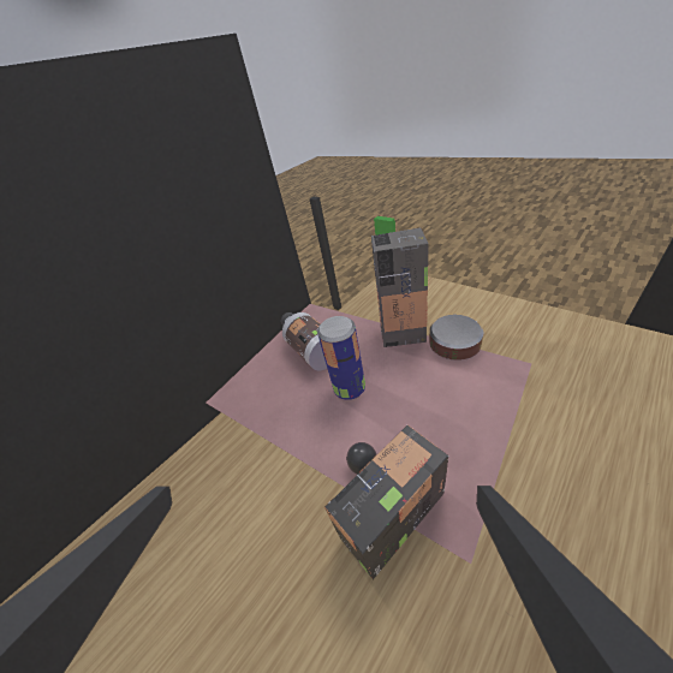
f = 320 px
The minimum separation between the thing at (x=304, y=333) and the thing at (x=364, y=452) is 162 mm.
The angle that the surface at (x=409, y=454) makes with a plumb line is 90°.
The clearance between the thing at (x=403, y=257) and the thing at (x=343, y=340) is 80 mm.
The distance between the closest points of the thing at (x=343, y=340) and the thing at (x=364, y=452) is 87 mm.
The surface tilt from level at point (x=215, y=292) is 90°.
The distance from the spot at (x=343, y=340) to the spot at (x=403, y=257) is 153 mm.
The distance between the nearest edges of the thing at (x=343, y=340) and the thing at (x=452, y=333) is 131 mm.
